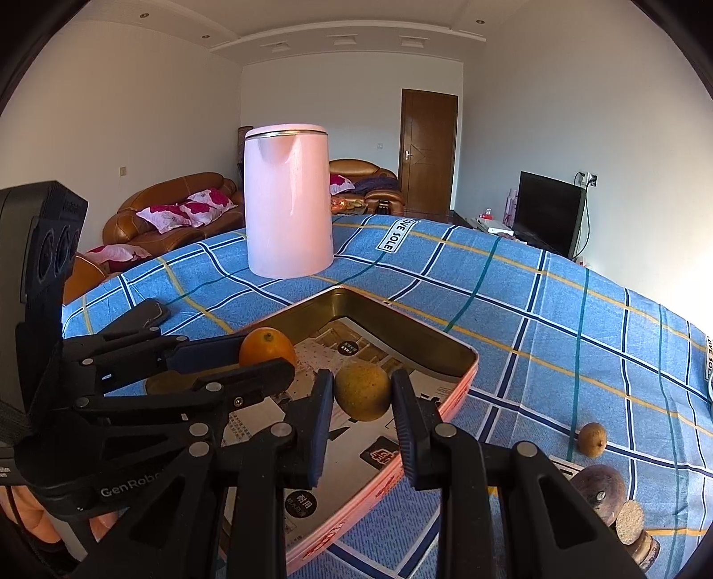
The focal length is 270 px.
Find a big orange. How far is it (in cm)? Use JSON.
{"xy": [263, 344], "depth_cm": 13.6}
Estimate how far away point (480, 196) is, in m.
2.952
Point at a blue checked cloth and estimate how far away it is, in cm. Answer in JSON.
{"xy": [573, 348], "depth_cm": 24.5}
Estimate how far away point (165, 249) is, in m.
1.522
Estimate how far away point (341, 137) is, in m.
3.532
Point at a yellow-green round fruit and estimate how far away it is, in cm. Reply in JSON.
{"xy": [362, 386], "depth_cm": 10.8}
